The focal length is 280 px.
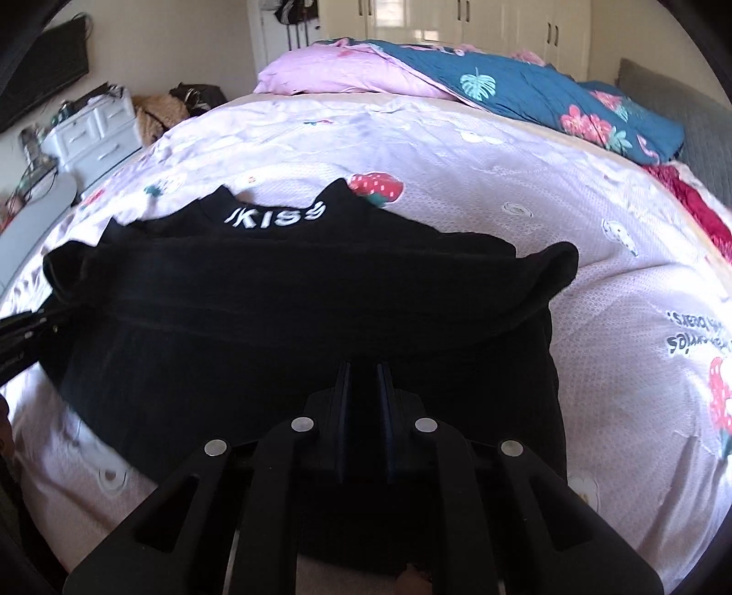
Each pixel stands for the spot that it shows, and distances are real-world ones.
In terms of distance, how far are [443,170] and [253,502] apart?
34.1 centimetres

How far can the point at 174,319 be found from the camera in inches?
5.78

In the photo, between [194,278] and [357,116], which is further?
[357,116]

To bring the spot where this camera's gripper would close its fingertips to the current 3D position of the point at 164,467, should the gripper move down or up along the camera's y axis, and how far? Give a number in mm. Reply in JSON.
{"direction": "down", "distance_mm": 50}

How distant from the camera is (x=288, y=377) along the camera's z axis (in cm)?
12.9

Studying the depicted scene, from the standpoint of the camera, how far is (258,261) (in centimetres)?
15.0

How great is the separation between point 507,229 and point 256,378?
227mm

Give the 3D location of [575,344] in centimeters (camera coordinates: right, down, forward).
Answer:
(13.7, 2.8, 14.2)

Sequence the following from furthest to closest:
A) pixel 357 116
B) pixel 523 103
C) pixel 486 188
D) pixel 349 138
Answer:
1. pixel 523 103
2. pixel 357 116
3. pixel 349 138
4. pixel 486 188

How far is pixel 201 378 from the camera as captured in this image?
0.128 metres

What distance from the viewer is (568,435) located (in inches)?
4.08

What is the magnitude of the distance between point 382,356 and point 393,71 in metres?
1.017

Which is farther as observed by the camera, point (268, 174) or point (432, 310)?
point (268, 174)

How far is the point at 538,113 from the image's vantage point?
577 mm

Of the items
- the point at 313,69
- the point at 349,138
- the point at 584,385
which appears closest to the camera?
the point at 584,385

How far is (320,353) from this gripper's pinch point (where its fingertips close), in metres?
0.025

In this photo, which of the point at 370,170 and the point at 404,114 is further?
the point at 404,114

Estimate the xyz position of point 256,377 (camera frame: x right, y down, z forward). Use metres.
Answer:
(-0.054, 0.038, 0.129)

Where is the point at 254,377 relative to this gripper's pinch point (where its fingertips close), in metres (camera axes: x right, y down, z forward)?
(-0.056, 0.002, 0.000)

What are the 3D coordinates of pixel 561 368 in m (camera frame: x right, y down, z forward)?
(0.117, 0.040, 0.133)

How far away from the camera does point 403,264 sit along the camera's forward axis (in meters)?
0.144

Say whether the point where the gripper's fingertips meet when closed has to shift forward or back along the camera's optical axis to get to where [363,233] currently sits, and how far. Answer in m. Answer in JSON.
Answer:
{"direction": "forward", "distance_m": 0.074}

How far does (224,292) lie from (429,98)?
913 millimetres

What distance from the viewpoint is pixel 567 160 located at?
330mm

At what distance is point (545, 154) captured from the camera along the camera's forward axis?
0.339 meters

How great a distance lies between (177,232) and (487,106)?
851 mm

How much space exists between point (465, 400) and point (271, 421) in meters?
0.090
